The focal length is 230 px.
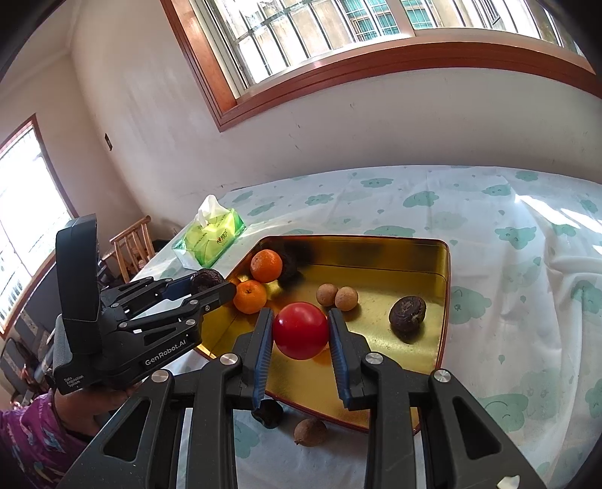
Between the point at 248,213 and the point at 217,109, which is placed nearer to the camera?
the point at 248,213

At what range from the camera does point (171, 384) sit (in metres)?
0.061

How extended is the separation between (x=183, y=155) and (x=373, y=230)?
117.9cm

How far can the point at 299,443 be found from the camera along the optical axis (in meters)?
0.132

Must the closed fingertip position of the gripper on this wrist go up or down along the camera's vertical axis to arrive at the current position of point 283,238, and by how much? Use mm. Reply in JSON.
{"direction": "up", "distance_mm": 60}

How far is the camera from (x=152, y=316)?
0.141 m

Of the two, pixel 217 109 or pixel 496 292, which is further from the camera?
pixel 217 109

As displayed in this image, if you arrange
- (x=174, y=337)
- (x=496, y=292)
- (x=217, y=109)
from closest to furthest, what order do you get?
(x=174, y=337)
(x=496, y=292)
(x=217, y=109)

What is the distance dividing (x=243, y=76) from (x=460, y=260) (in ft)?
3.340

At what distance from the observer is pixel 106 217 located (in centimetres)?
204.1

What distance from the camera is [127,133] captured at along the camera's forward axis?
1.267 m

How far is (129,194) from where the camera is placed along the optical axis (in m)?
2.191

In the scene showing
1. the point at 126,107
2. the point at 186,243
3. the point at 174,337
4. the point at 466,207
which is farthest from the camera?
the point at 126,107

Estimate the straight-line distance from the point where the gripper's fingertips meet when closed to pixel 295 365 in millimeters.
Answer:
99

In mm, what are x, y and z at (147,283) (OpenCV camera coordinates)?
(-155, 27, 198)

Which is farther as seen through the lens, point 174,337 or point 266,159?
point 266,159

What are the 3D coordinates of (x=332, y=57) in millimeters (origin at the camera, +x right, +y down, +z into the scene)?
(94, -582, 490)

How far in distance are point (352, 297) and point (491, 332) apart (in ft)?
0.474

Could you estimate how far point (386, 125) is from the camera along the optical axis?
0.507m

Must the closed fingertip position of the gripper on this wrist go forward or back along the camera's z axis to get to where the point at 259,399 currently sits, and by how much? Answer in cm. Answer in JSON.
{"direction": "back", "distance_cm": 6.1}

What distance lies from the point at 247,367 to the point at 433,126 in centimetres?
61.8

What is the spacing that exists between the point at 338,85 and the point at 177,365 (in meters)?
0.699

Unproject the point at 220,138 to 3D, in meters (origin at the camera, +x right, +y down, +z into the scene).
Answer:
(-0.341, -0.501, 0.860)

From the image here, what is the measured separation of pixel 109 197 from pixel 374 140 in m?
2.924

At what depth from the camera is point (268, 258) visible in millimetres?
277

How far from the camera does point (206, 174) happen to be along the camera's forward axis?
3.551 feet

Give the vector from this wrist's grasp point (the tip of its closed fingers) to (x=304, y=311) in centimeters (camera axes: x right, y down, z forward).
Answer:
(0.1, -1.0, -1.9)
